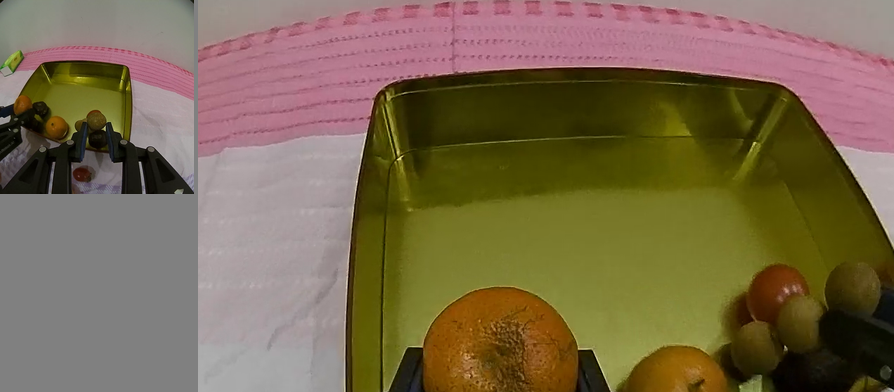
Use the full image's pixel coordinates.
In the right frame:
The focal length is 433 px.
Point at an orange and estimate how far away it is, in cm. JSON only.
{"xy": [499, 366], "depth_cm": 9.5}
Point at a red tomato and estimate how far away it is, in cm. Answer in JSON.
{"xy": [777, 288], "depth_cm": 16.0}
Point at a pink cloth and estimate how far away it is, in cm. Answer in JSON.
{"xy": [285, 81], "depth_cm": 27.4}
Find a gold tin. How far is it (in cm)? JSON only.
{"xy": [566, 165], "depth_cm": 22.6}
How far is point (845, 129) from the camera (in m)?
0.258
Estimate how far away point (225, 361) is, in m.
0.165
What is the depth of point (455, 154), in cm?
22.9
